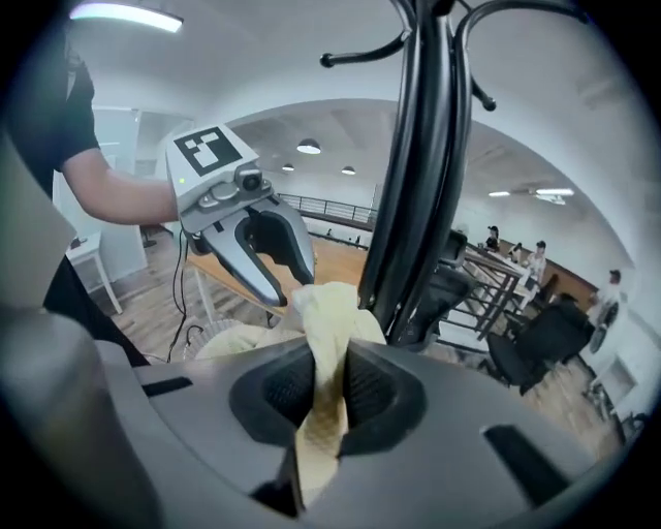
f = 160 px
> What's the distance from my viewpoint to the surface at (447, 339)? No need to be exact. Answer in a sentence.
It's 1387 mm away.
> In three-dimensional space, how far apart are the surface at (458, 251) and the surface at (388, 324)? No need to be exact. Tell me briefly.
Estimated: 735 mm.
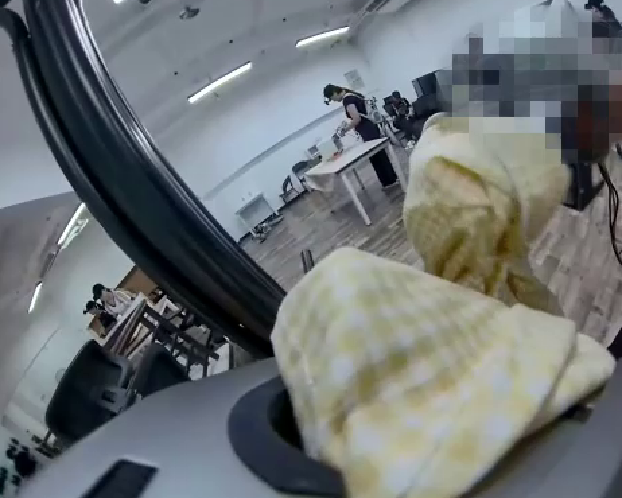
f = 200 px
> What's the distance from my viewpoint to the surface at (411, 70)? No need to be exact. Answer in a sentence.
It's 3434 mm away.
> In three-dimensional space, how far apart are the surface at (348, 224) and the surface at (411, 70)? No need to be exact. Tell me briefly.
Estimated: 4300 mm.
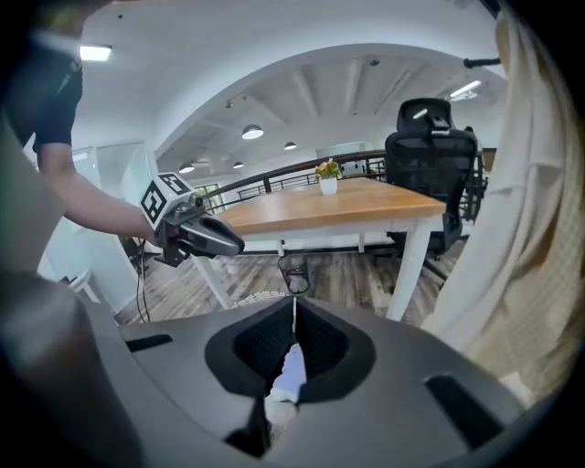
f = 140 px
> What's the distance from my viewpoint to the surface at (404, 263)? No need to be exact. Answer in a sentence.
It's 383 mm away.
> In three-dimensional space, how far apart are the surface at (288, 250) and the surface at (169, 274)? No need to be exact. Tell me briefly.
Estimated: 2028 mm.
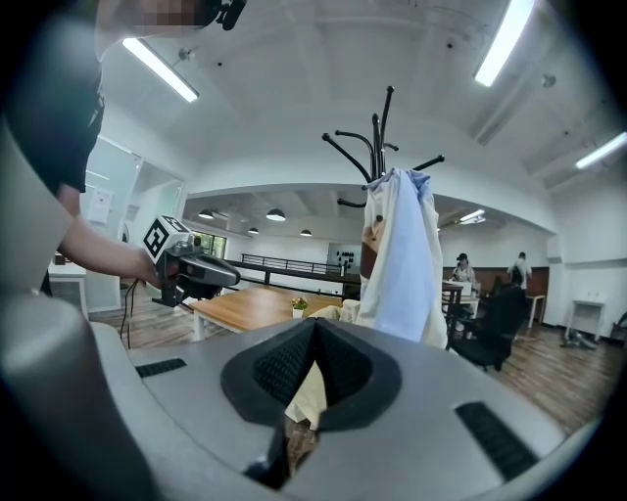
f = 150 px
> What's the distance from my viewpoint to the surface at (403, 300)? No need to be exact. Answer in a sentence.
It's 194 mm away.
> In three-dimensional space, how far apart are the surface at (203, 279) and the surface at (218, 133)? No need to be exact. Tell me briefly.
Estimated: 3541 mm.
